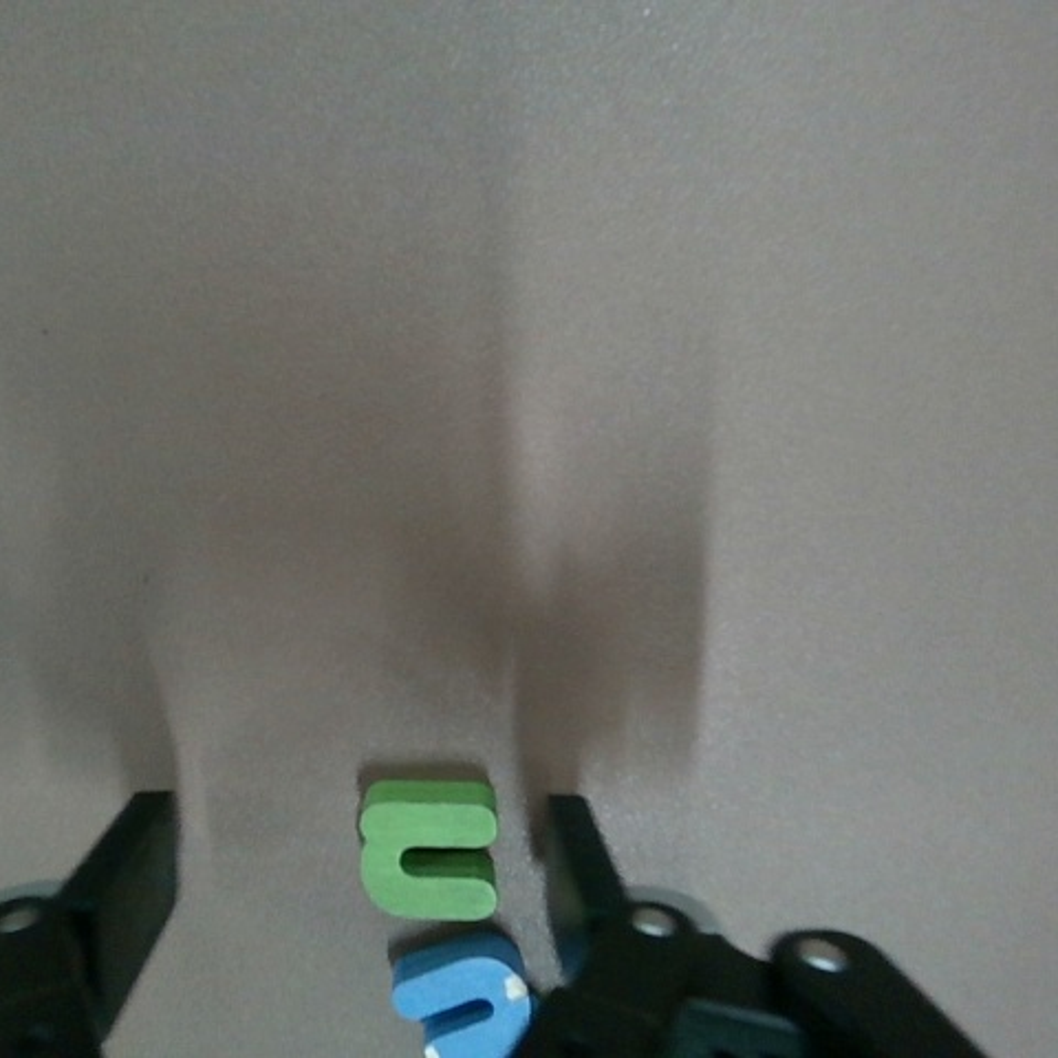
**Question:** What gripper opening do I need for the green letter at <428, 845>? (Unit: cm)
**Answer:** Close to 2.3 cm.

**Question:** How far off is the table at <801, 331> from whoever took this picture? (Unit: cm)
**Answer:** The depth is 13.3 cm.

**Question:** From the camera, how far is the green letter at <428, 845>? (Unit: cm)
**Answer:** It's roughly 15.1 cm from the lens.

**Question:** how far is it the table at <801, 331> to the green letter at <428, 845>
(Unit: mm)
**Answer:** Around 106 mm, point to point.

